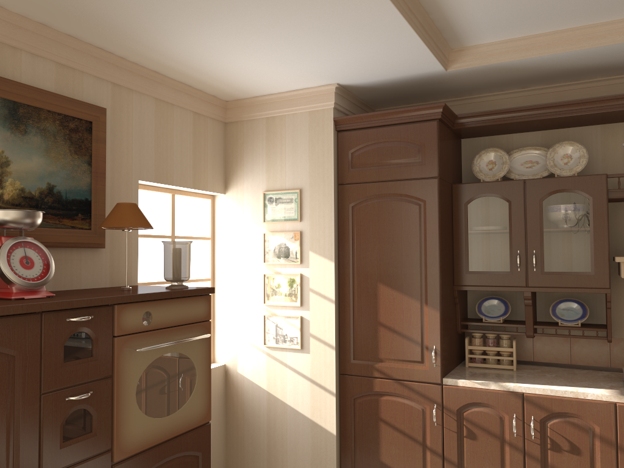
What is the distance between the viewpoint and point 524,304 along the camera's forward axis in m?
3.27

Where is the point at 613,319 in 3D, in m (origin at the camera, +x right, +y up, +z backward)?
(1.70, -0.48, -3.06)

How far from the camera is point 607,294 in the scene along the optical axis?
111 inches

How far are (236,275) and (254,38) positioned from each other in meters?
1.54

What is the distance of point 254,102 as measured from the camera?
3.43 m

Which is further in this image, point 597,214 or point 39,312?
point 597,214

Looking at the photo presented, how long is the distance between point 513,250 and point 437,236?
46cm

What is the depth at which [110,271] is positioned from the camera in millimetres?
2677

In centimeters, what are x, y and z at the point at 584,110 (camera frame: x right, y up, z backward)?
(145, 66, -288)

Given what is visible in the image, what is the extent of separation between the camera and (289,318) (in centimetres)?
329

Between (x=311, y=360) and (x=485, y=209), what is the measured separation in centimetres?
135

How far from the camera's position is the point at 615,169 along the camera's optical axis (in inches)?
121

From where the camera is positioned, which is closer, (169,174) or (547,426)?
(547,426)

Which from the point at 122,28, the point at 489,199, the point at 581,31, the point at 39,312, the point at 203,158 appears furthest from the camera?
the point at 203,158

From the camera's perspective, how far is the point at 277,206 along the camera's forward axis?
3.35m

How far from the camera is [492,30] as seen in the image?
8.74 feet

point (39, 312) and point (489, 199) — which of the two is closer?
point (39, 312)

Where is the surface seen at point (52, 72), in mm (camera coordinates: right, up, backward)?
(-1160, 719, -2412)

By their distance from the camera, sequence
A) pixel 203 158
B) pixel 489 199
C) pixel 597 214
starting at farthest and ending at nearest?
pixel 203 158
pixel 489 199
pixel 597 214

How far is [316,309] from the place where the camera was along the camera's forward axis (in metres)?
3.21

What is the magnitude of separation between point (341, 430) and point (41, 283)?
1916 millimetres

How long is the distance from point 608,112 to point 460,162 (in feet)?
2.88

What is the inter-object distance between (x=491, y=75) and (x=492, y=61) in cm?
19
